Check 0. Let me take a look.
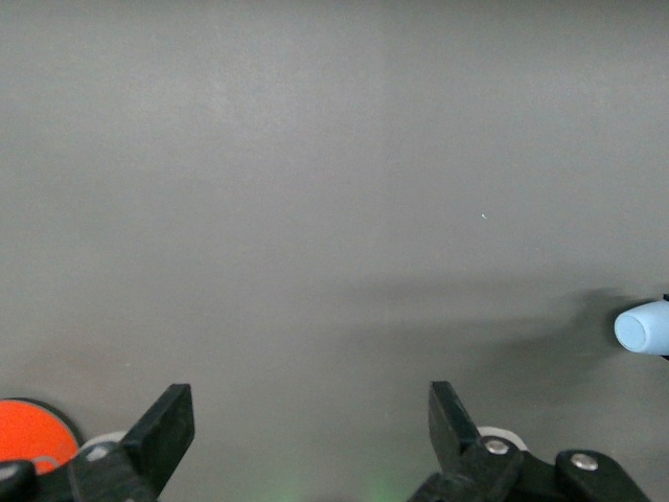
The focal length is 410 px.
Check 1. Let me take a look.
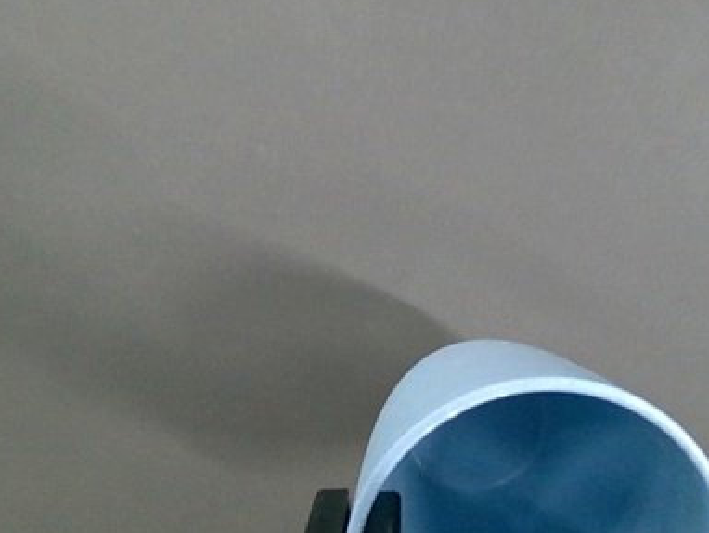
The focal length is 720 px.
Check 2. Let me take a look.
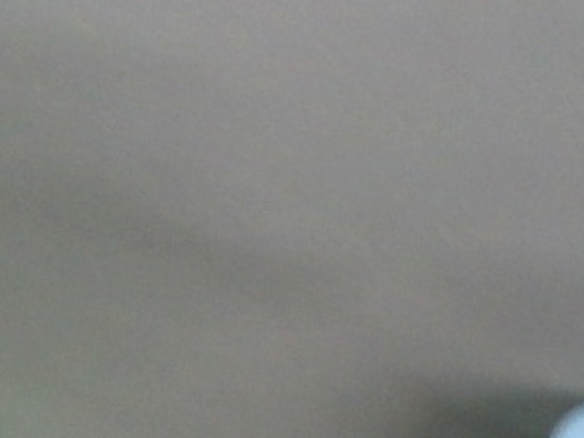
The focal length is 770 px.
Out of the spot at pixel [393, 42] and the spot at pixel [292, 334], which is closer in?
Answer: spot at pixel [393, 42]
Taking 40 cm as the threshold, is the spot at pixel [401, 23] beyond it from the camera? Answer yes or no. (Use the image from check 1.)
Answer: No.
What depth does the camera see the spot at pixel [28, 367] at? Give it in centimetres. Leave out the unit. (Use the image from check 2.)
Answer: 38.5
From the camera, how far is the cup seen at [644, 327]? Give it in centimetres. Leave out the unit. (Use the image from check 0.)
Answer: 52.1
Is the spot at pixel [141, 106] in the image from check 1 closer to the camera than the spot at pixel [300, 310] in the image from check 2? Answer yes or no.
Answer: Yes.
